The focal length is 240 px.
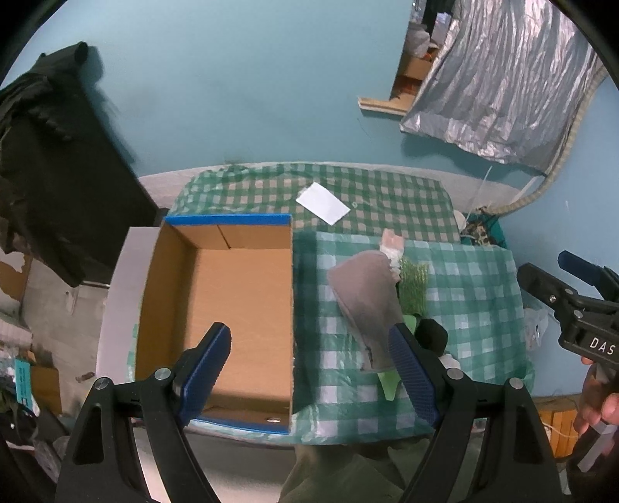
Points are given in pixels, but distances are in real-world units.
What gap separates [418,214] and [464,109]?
49.1 centimetres

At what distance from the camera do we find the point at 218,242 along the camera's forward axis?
42.3 centimetres

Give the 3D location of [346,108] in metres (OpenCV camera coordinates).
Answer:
(0.133, -0.526, 0.693)

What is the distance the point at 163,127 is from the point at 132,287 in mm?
668

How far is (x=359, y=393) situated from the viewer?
13.68 inches

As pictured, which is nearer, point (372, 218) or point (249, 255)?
point (249, 255)

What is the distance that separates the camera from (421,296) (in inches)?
16.08

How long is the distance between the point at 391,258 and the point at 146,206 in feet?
3.977

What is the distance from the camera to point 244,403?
330 mm

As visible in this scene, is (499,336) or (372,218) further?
(372,218)

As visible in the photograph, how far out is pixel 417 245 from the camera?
0.467 meters

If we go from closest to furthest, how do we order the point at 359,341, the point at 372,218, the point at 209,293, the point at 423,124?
1. the point at 359,341
2. the point at 209,293
3. the point at 423,124
4. the point at 372,218

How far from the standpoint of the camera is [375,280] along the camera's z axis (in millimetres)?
372

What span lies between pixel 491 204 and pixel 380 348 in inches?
54.31

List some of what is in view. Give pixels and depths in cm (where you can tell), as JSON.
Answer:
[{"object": "green checked tablecloth", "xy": [472, 294], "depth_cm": 42.4}, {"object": "white card", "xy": [323, 203], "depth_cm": 90.0}, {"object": "dark garment", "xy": [50, 162]}, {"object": "grey cloth", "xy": [368, 298], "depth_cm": 36.7}]

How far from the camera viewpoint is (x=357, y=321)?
1.203ft

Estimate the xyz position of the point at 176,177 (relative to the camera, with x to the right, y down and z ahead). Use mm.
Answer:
(-625, -397, 954)

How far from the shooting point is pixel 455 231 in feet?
2.811
